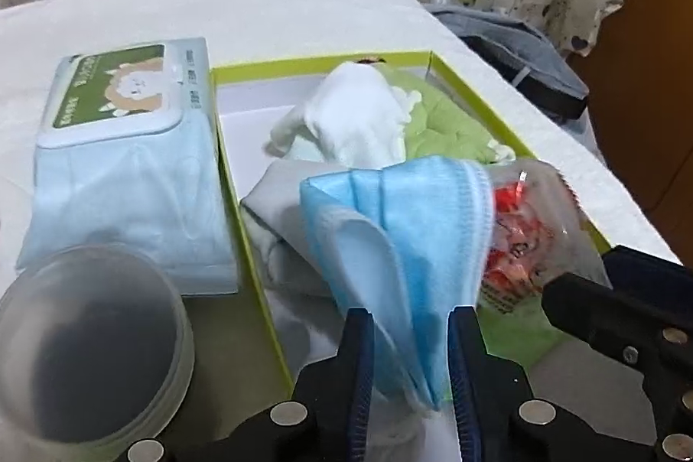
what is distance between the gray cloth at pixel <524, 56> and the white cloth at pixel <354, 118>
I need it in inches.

It's about 24.4 in.

